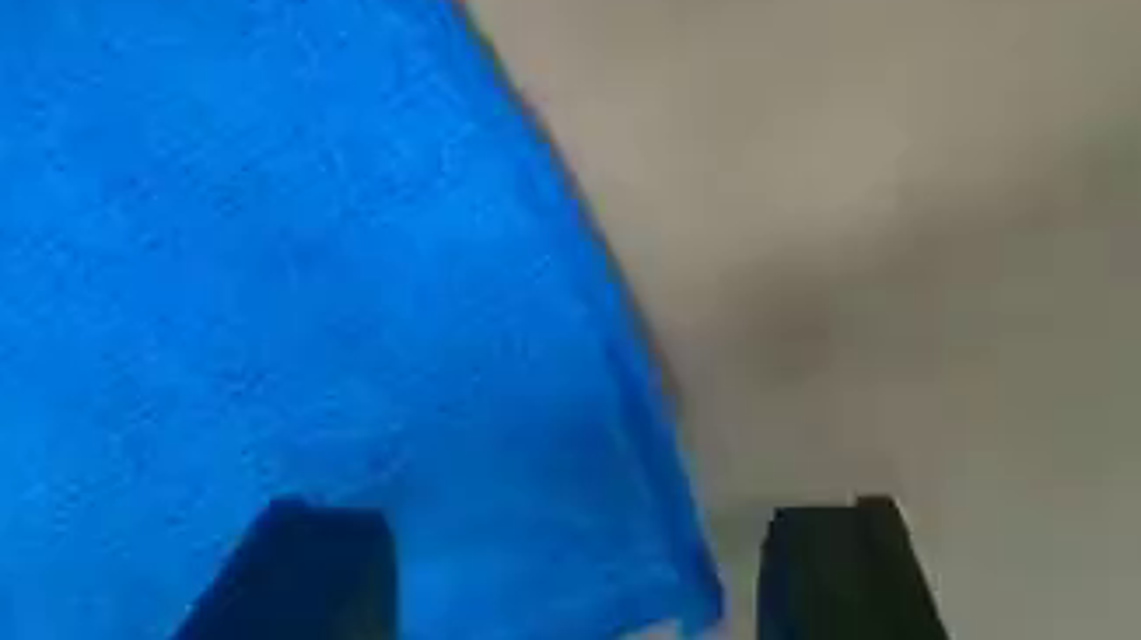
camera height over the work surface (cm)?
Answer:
15.9 centimeters
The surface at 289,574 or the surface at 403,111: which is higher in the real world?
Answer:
The surface at 289,574
